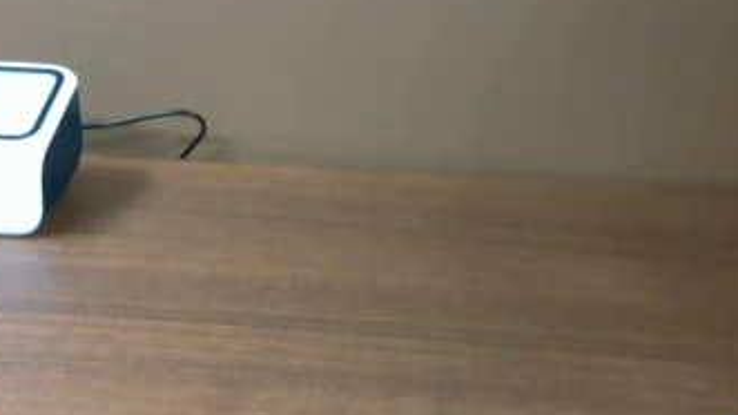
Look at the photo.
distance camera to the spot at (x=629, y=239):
55.1cm
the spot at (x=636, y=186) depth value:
64.2cm
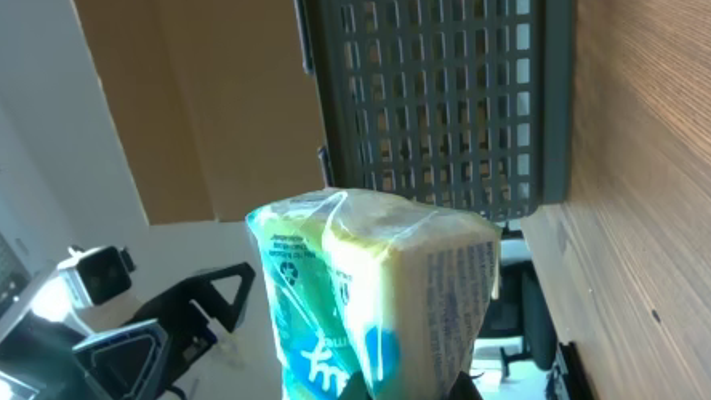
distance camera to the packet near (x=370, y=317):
7.1cm
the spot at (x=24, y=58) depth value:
239.8cm
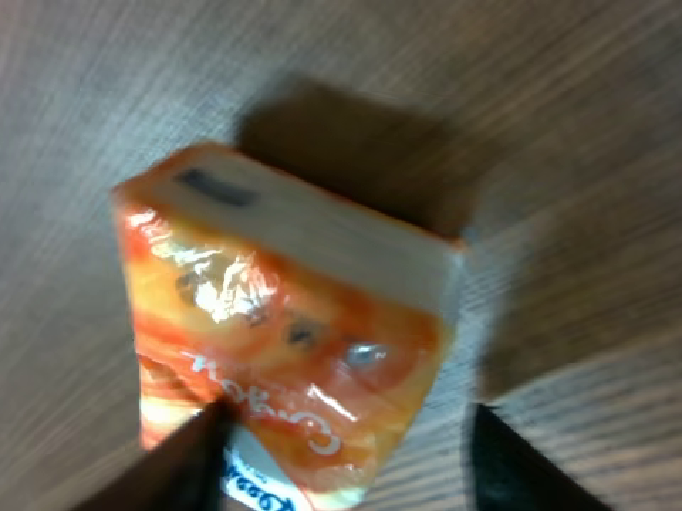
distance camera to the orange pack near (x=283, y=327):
6.7cm
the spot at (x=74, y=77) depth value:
9.2cm
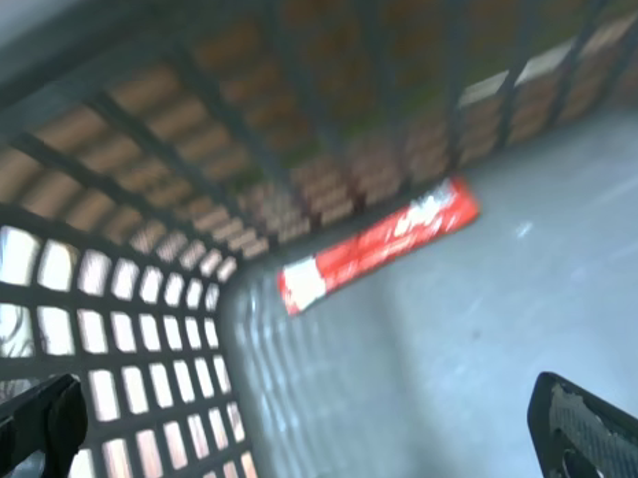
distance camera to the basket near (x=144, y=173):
20.0cm
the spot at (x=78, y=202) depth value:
19.9cm
